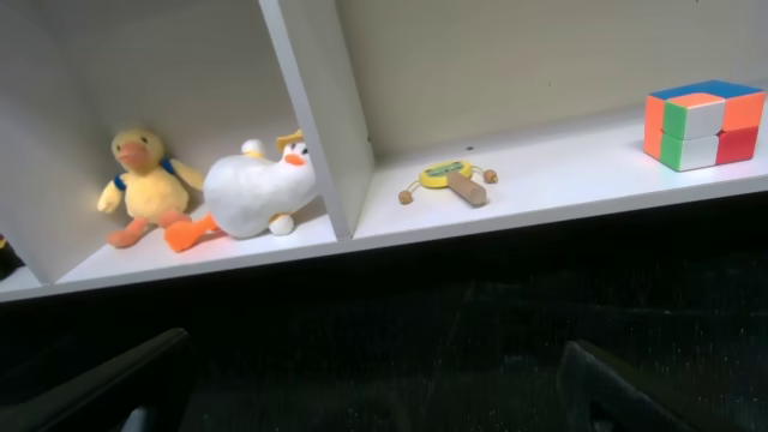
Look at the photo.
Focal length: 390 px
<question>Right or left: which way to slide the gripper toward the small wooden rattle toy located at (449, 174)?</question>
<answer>right</answer>
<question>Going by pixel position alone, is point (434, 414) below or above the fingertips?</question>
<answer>below</answer>
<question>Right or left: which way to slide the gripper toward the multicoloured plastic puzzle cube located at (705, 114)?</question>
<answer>right</answer>
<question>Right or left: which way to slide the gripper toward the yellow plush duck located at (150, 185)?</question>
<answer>left</answer>
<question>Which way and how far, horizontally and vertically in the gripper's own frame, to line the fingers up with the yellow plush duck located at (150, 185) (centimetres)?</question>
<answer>26.2 centimetres to the left, 9.7 centimetres down</answer>
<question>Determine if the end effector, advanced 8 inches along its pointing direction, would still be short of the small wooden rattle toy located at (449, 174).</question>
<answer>yes</answer>
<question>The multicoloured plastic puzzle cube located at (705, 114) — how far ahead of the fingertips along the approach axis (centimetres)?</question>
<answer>20.9 centimetres</answer>
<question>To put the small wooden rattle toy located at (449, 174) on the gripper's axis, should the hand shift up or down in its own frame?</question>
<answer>down</answer>
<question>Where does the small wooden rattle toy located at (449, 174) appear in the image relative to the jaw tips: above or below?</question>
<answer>above</answer>
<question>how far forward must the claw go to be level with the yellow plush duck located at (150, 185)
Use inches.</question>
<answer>12.6 inches</answer>
